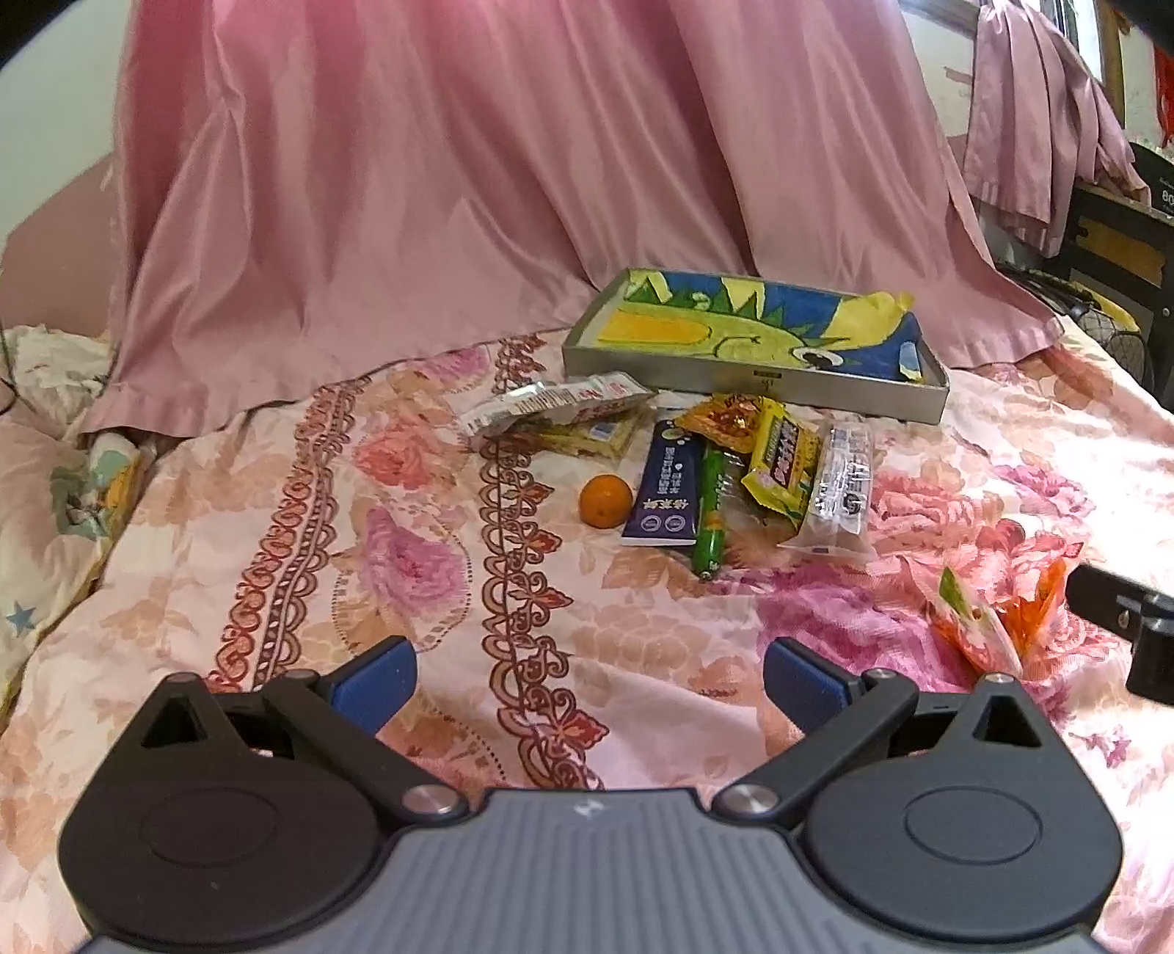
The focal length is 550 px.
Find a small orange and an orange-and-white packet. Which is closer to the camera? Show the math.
Small orange: at (605, 499), depth ≈ 33.5 cm
Orange-and-white packet: at (990, 624), depth ≈ 22.3 cm
Depths: 22.3 < 33.5
Closer to the camera: orange-and-white packet
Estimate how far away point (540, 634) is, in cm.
27.7
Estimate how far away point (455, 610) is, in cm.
28.9
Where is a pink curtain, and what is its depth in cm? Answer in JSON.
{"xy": [456, 183], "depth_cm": 59.0}
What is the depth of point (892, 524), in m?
0.322
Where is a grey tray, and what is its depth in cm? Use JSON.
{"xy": [755, 381], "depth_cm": 43.4}
